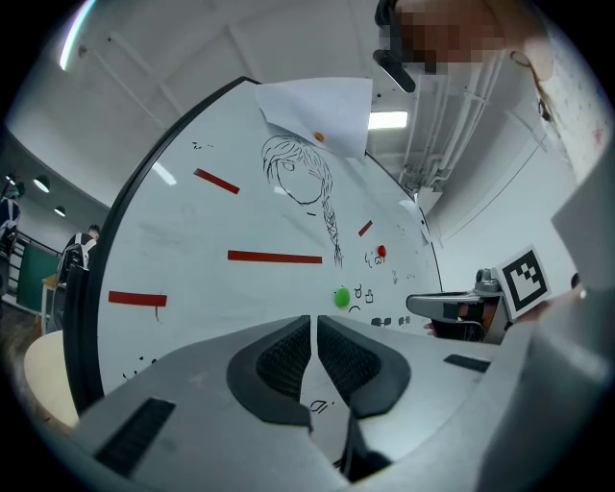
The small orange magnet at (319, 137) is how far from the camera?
13.0 inches
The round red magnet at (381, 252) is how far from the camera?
12.6 inches
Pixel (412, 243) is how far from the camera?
20.0 inches
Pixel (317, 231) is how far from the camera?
9.0 inches
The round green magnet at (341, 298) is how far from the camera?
8.5 inches
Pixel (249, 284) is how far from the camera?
5.9 inches
